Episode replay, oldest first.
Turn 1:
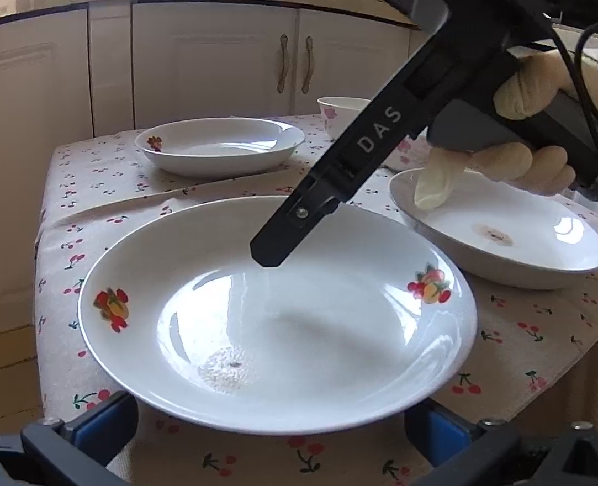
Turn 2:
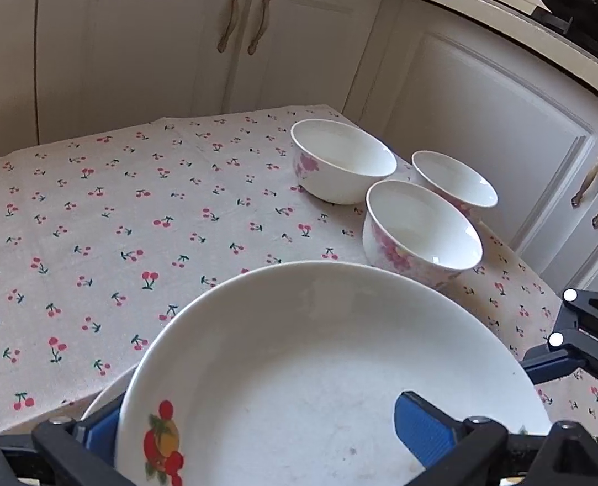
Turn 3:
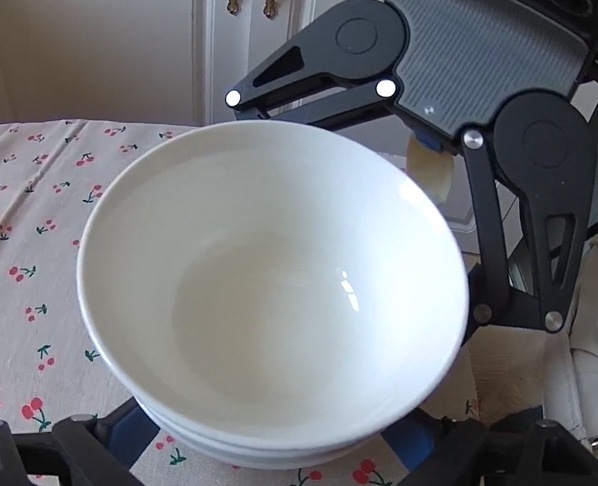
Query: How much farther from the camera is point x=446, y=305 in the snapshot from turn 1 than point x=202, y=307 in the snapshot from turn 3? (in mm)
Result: 38 mm
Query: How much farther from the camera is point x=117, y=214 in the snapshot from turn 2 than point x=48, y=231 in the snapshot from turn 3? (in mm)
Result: 97 mm
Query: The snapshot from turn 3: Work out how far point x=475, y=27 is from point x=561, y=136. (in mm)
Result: roughly 51 mm
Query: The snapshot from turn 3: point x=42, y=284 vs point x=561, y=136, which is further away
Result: point x=42, y=284
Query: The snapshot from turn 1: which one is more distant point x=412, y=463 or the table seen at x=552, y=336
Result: the table seen at x=552, y=336
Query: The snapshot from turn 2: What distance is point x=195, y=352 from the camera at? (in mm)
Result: roughly 139 mm
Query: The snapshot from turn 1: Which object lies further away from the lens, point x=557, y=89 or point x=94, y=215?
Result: point x=94, y=215
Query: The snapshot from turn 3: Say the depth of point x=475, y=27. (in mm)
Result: roughly 133 mm
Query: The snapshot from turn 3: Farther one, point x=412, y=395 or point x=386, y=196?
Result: point x=386, y=196
